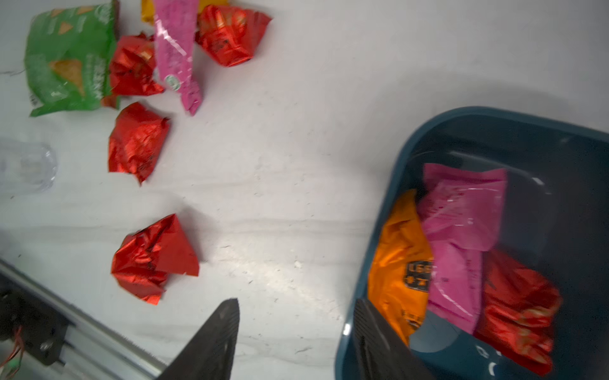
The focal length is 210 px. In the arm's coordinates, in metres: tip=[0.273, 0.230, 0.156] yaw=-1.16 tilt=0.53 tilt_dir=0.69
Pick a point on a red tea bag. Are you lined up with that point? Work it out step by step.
Red tea bag: at (140, 131)
Where the gripper would land: (319, 245)
Error right in the picture: about -0.207 m
Error up in the picture: about 0.120 m
Picture right, in the arm's axes = (cos(yaw), sin(yaw)) = (cos(-1.16), sin(-1.16)) = (0.399, -0.917)
Picture up, in the arm's axes = (-sin(yaw), cos(yaw)) = (0.917, 0.399)
Move = error right * picture right + error up * picture up = -0.207 * (0.399, -0.917) + 0.120 * (0.917, 0.399) = (0.027, 0.238) m
Goal = tip + move = (0.273, 0.230) + (0.027, 0.238) = (0.300, 0.468) m
Length of the move = sqrt(0.027^2 + 0.238^2) = 0.240 m
Lined up (within 0.02 m)? 0.240 >= 0.02, so no
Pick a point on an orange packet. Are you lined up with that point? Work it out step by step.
Orange packet: at (402, 263)
Where the gripper would land: (319, 245)
Error right in the picture: about 0.066 m
Error up in the picture: about 0.002 m
Picture right, in the arm's axes = (cos(yaw), sin(yaw)) = (cos(-1.16), sin(-1.16)) = (0.399, -0.917)
Picture up, in the arm's axes = (-sin(yaw), cos(yaw)) = (0.917, 0.399)
Move = error right * picture right + error up * picture up = 0.066 * (0.399, -0.917) + 0.002 * (0.917, 0.399) = (0.028, -0.060) m
Goal = tip + move = (0.273, 0.230) + (0.028, -0.060) = (0.301, 0.170) m
Length of the move = sqrt(0.028^2 + (-0.060)^2) = 0.066 m
Lined up (within 0.02 m)? 0.066 >= 0.02, so no
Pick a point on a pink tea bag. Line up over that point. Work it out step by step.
Pink tea bag: at (176, 12)
Where the gripper would land: (319, 245)
Error right in the picture: about -0.128 m
Error up in the picture: about 0.207 m
Picture right, in the arm's axes = (cos(yaw), sin(yaw)) = (cos(-1.16), sin(-1.16)) = (0.399, -0.917)
Picture up, in the arm's axes = (-sin(yaw), cos(yaw)) = (0.917, 0.399)
Move = error right * picture right + error up * picture up = -0.128 * (0.399, -0.917) + 0.207 * (0.917, 0.399) = (0.139, 0.200) m
Goal = tip + move = (0.273, 0.230) + (0.139, 0.200) = (0.412, 0.430) m
Length of the move = sqrt(0.139^2 + 0.200^2) = 0.244 m
Lined up before the move (within 0.02 m)? 0.244 >= 0.02, so no
